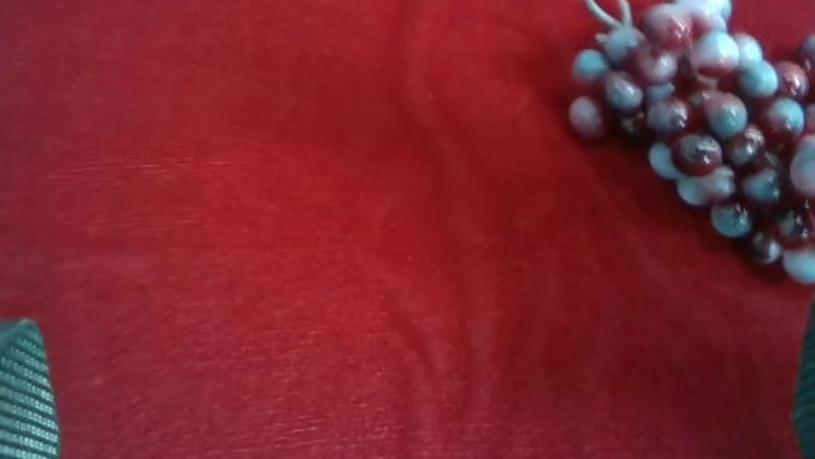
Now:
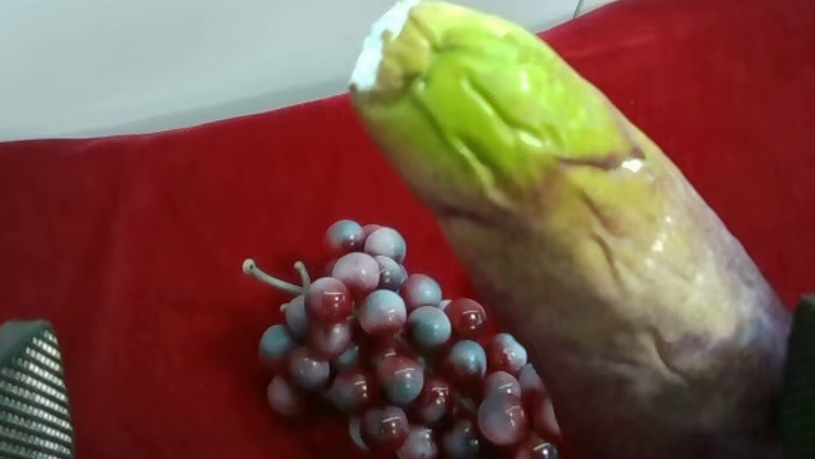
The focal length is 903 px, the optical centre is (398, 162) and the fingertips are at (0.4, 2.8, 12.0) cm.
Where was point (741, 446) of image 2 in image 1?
out of view
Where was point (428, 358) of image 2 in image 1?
[748, 106]
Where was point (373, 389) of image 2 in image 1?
[693, 119]
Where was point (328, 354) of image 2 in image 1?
[652, 80]
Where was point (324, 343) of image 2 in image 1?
[650, 70]
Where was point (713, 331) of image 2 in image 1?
out of view
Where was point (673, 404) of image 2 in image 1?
out of view
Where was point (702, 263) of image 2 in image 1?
out of view
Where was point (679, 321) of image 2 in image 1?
out of view
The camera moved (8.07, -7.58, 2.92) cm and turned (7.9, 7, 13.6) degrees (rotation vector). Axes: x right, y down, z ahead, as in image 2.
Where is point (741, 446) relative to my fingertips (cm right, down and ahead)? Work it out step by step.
In image 1: out of view, so can't triangulate
Depth ≈ 11.8 cm
Right of the camera = (x - centre x) × depth / focal length = (741 - 398) × 11.8 / 903 = 4.5 cm
Down from the camera = (y - centre y) × depth / focal length = (446 - 162) × 11.8 / 903 = 3.7 cm
Offset = (right, down, depth) - fingertips = (4.5, 3.7, 11.8) - (0.4, 2.8, 12.0) = (4.1, 0.9, -0.2) cm
Between the fingers? maybe
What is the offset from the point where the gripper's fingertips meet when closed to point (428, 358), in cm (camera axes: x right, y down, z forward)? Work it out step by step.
In image 1: (748, 106)
Lens distortion: small
Without the rotation = (748, 106) rotated by (-7.9, -7, -13.6) degrees = (618, 165)
Disparity in y = 165 - 358 = -193 px
Pixels from centre = 165 - 162 = 3 px
Depth = (focal length × move down - pixels from centre × move ahead) / disparity = (903 × (-7.58) - 3 × 2.92) / (-193) = (-6844.74 - 8.76) / (-193) = -6853.5 / (-193) = 35.5 cm
Right of the camera = (x - centre x) × depth / focal length = (428 - 398) × 35.5 / 903 = 1.2 cm
Down from the camera = (y - centre y) × depth / focal length = (358 - 162) × 35.5 / 903 = 7.7 cm
Offset = (right, down, depth) - fingertips = (1.2, 7.7, 35.5) - (0.4, 2.8, 12.0) = (0.8, 4.9, 23.5) cm
Between the fingers? no
